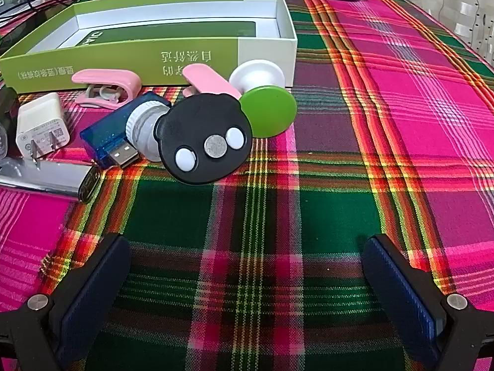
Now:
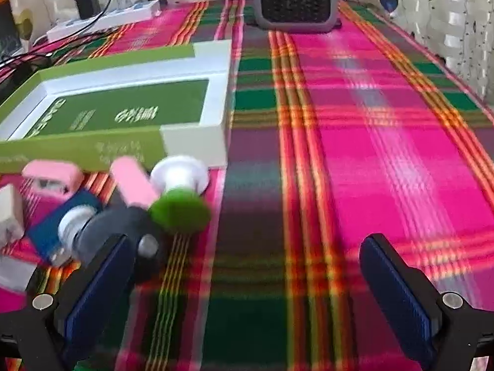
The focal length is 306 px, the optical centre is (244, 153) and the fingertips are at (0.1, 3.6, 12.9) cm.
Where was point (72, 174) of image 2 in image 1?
[132, 79]
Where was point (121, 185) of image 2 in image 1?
[198, 85]
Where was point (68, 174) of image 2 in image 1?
[128, 79]
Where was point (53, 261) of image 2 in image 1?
[115, 159]
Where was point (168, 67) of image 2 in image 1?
[213, 7]
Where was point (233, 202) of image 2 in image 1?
[303, 115]
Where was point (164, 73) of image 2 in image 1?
[209, 13]
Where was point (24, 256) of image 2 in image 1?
[71, 161]
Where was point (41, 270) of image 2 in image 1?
[96, 172]
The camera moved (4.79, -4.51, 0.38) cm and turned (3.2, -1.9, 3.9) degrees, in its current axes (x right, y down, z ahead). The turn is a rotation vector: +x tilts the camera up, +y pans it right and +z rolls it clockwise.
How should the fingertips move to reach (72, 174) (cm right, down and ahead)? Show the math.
Match in image 1: (132, 79)
Lens distortion: too large to triangulate
Depth by eye ≈ 18.0 cm
Right of the camera ≈ -11.4 cm
Down from the camera ≈ 1.4 cm
From the fingertips = (right, down, depth) − fingertips = (-11.4, 1.4, 18.0) − (0.1, 3.6, 12.9) = (-11.5, -2.2, 5.1) cm
Between the fingers? no
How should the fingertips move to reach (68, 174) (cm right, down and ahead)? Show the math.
Match in image 1: (128, 79)
Lens distortion: too large to triangulate
Depth by eye ≈ 17.9 cm
Right of the camera ≈ -11.7 cm
Down from the camera ≈ 1.4 cm
From the fingertips = (right, down, depth) − fingertips = (-11.7, 1.4, 17.9) − (0.1, 3.6, 12.9) = (-11.8, -2.2, 5.0) cm
Between the fingers? no
